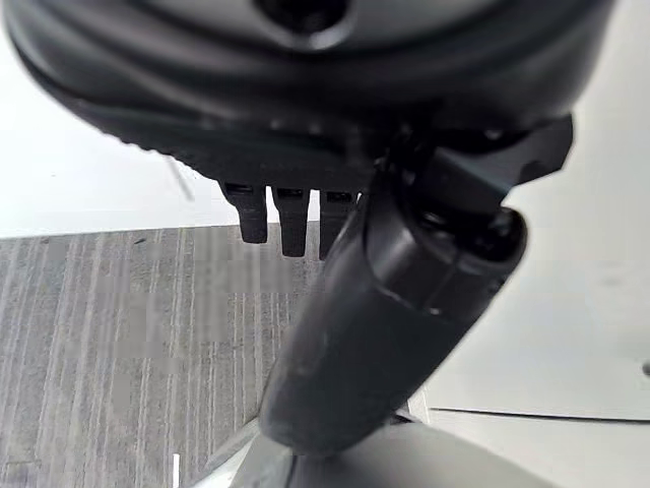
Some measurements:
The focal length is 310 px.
Operator: How much distance separates the camera from the point at <622, 302>, in mm?
Robot: 171
Operator: What's the range from the camera to the point at <150, 210>, in mm?
Robot: 668
Operator: What's the camera's distance to the point at <180, 93>, in mm?
Robot: 48
Operator: For this image, determine the depth of the point at <61, 415>. Measure in mm.
Robot: 592
Operator: What's the z-distance of the point at <612, 297> from the camera, in mm?
Robot: 176
Operator: Depth to the point at <247, 81>, please. Measure in mm.
Robot: 46
Operator: camera to the point at <114, 385> distance pls
Measure in mm.
Robot: 619
